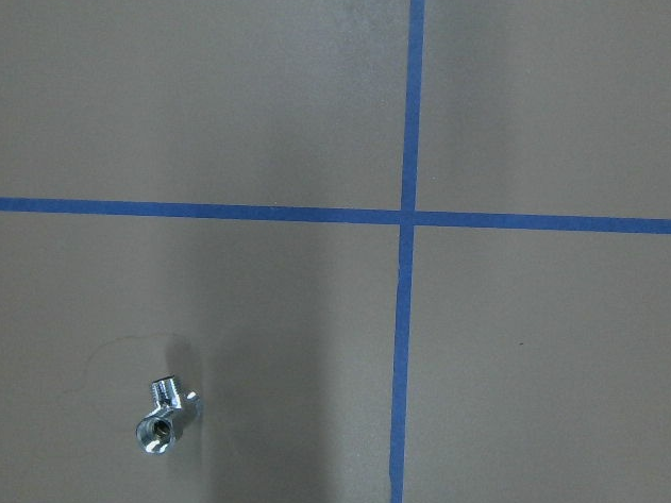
Looking at this photo, what's the depth of pixel (94,69)? A rough figure will do.
Roughly 357 mm from the viewpoint.
Quick one: depth of pixel (451,165)? A rough figure will do.
It's 340 mm away.
Along the viewing direction, how far away is pixel (94,429)? A rough figure will do.
Roughly 361 mm.
Say how far pixel (94,429) is from pixel (94,69). A rough figure will do.
About 264 mm, straight-line.
What distance is pixel (199,388) from the camera at? A rough figure will do.
Approximately 355 mm.
Checking: how far is pixel (507,327) from my camera right now? A rough figure will do.
It's about 339 mm away.
Find the distance between pixel (51,107) and pixel (507,327). A rough figure will do.
My estimate is 364 mm.
